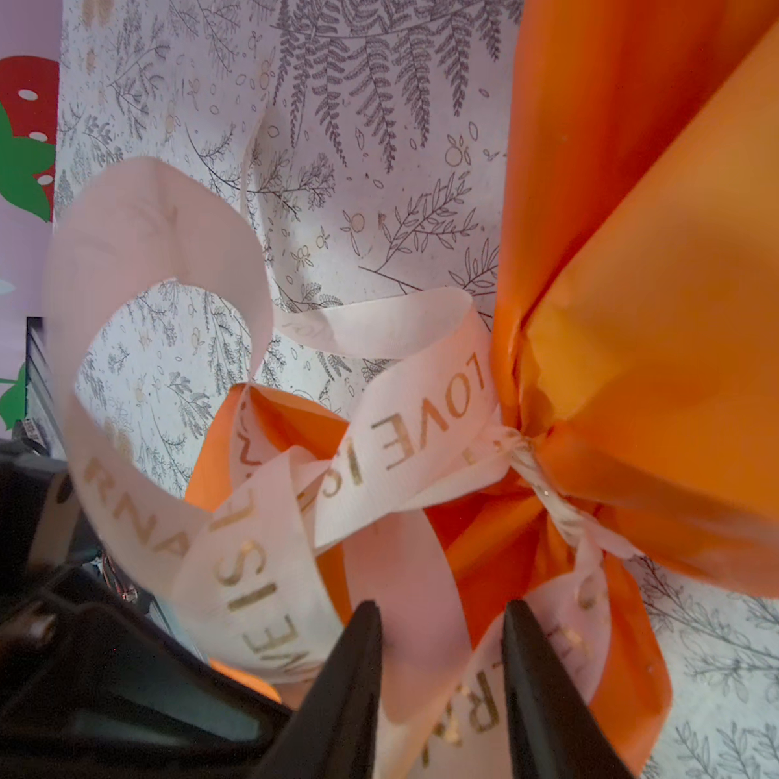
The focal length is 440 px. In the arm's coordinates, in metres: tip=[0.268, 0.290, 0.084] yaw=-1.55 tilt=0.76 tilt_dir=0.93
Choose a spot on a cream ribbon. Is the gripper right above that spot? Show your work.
Cream ribbon: pixel (405, 432)
Spot straight below the gripper: (436, 629)
Gap right in the picture ≈ -0.004 m
Gap up in the picture ≈ 0.040 m
Picture right, in the arm's axes = (cos(yaw), sin(yaw)) = (cos(-1.55), sin(-1.55)) = (0.021, -1.000)
Picture up, in the arm's axes = (-sin(yaw), cos(yaw)) = (1.000, 0.021)
Move = gap right × picture right + gap up × picture up = -0.004 × (0.021, -1.000) + 0.040 × (1.000, 0.021) = (0.040, 0.005) m
Goal = tip + move = (0.268, 0.290) + (0.040, 0.005) = (0.308, 0.295) m
Distance to move = √(0.040² + 0.005²) = 0.040 m
Lined up (within 0.02 m)? 0.040 ≥ 0.02, so no
